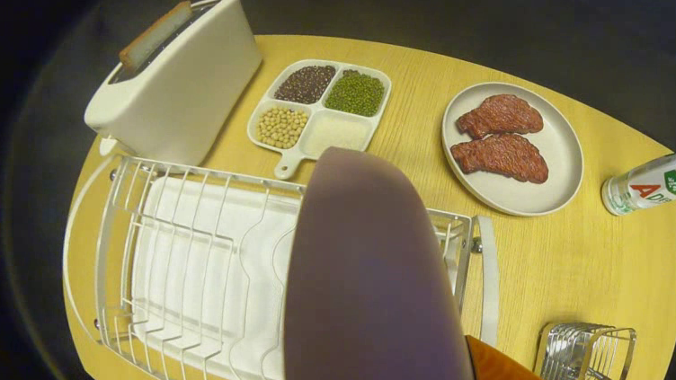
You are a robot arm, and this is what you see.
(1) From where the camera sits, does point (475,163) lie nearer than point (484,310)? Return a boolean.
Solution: false
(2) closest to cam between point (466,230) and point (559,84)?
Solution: point (466,230)
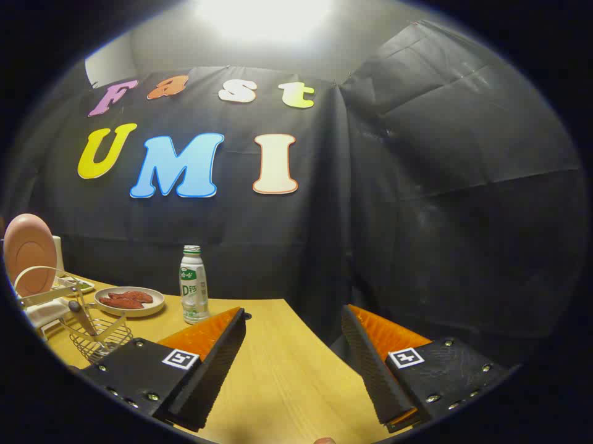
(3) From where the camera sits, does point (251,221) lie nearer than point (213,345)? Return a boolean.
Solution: false
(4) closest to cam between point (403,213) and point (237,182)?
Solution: point (403,213)
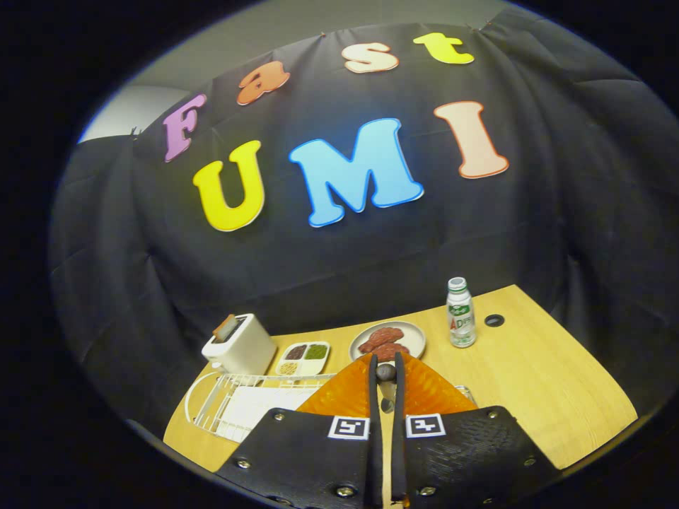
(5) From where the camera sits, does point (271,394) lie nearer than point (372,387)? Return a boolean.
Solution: false
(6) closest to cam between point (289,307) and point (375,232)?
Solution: point (375,232)
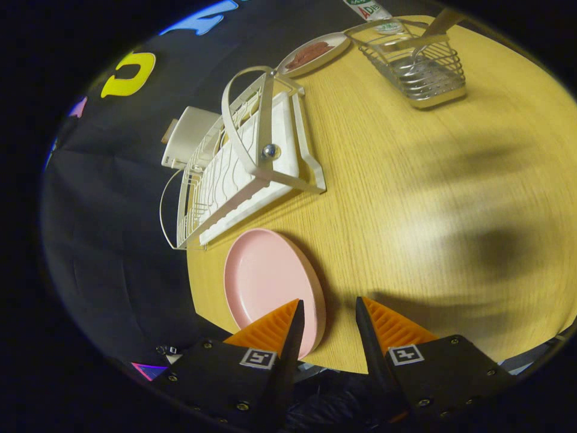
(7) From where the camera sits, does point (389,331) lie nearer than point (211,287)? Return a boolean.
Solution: true
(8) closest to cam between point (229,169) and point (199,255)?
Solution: point (229,169)
